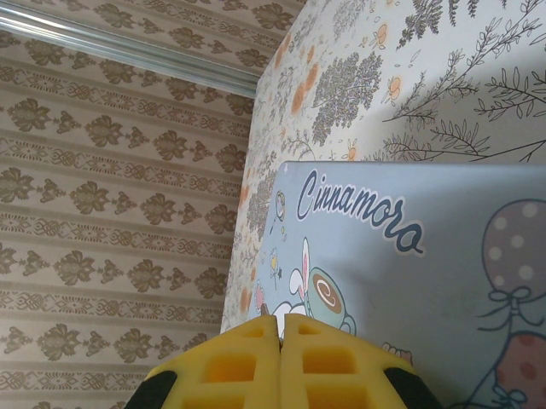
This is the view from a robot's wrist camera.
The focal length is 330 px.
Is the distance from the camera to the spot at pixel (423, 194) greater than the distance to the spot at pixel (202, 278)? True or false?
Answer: False
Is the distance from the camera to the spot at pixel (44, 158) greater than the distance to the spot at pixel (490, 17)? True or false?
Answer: True
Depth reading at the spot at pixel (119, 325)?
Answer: 665 millimetres
